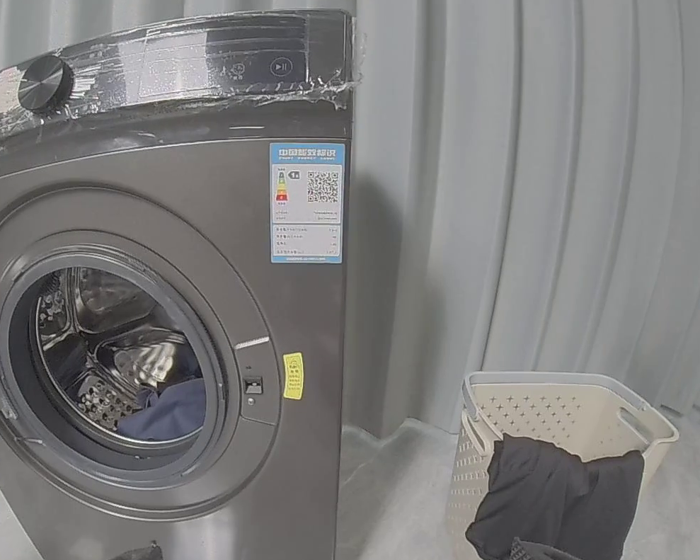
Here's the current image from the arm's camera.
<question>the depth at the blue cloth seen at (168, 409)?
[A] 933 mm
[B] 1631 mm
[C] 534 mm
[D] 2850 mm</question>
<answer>C</answer>
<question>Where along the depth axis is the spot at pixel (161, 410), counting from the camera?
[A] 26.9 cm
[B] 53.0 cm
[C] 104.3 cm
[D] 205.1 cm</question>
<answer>B</answer>
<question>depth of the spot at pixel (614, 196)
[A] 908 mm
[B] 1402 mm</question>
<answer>A</answer>
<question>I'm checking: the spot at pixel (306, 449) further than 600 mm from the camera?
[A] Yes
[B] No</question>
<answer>B</answer>
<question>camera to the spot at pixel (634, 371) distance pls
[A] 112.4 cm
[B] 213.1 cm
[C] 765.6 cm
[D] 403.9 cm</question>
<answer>A</answer>
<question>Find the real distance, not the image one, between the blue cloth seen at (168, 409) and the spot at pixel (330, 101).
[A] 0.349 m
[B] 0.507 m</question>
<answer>B</answer>
